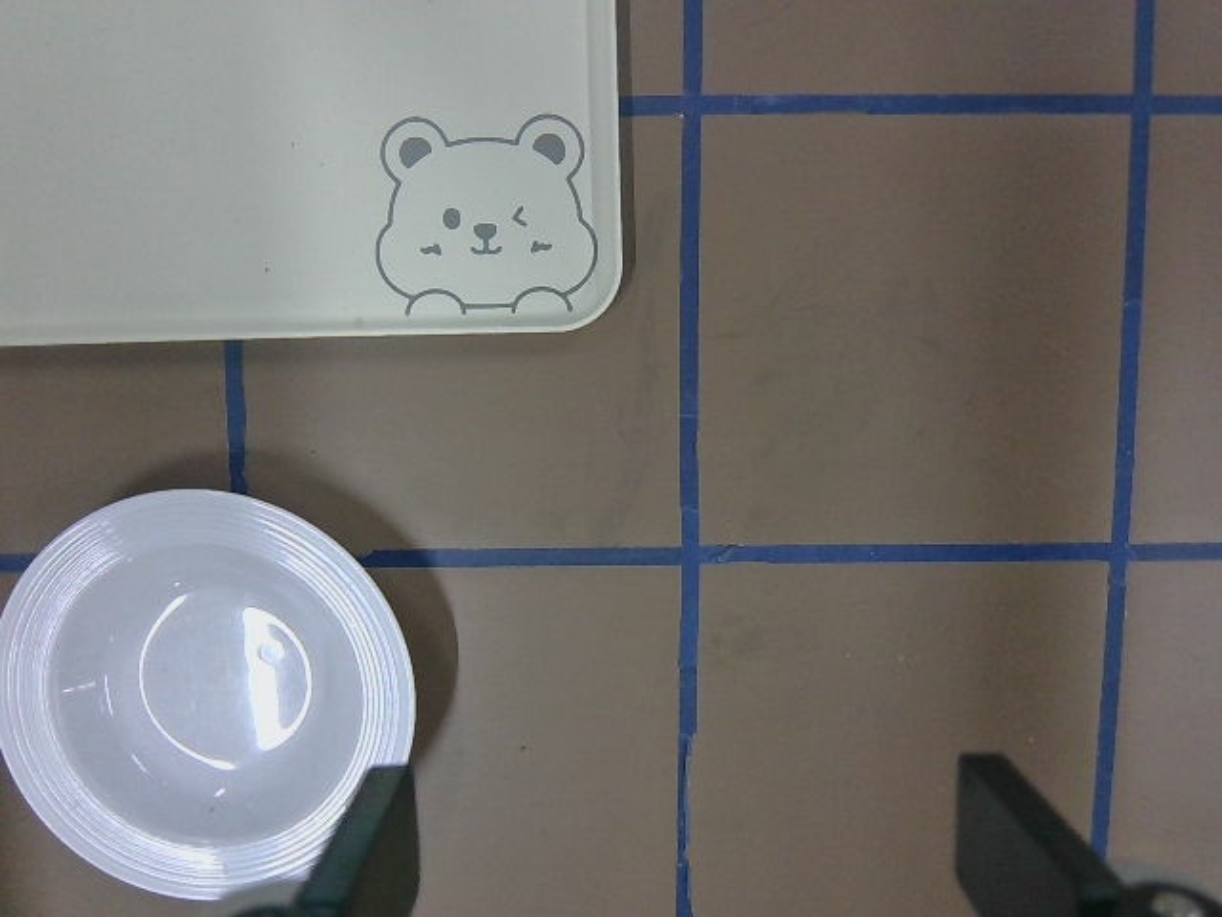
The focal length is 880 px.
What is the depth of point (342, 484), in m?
0.479
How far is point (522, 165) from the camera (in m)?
0.461
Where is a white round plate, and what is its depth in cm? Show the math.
Pixel: (205, 667)
Opposite edges: (62, 837), (327, 539)
Span in the image = √((327 - 62)² + (837 - 539)²) = 399 px
Physical span ≈ 21.6 cm
Depth = focal length · physical span / span in the image = 880 · 21.6 / 399 = 47.6 cm
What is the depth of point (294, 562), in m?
0.459
